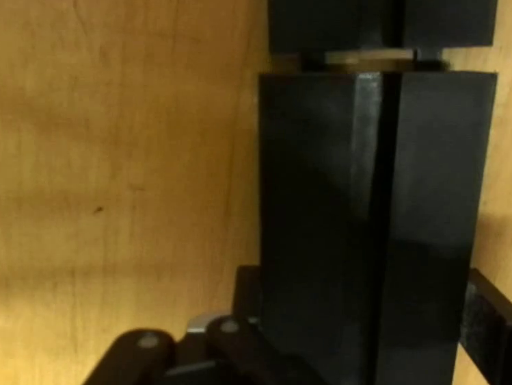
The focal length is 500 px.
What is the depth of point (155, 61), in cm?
15.6
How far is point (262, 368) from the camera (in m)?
0.098
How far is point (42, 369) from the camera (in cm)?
19.1
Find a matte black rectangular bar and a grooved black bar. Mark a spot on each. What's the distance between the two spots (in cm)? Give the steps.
Matte black rectangular bar: at (447, 99), depth ≈ 12.8 cm
Grooved black bar: at (320, 107), depth ≈ 12.6 cm
Gap in the image plane ≈ 3.3 cm
Depth gap = 12.8 - 12.6 = 0.2 cm
Distance = √(gap in the image plane² + depth gap²) = √(3.3² + 0.2²) = 3.3 cm
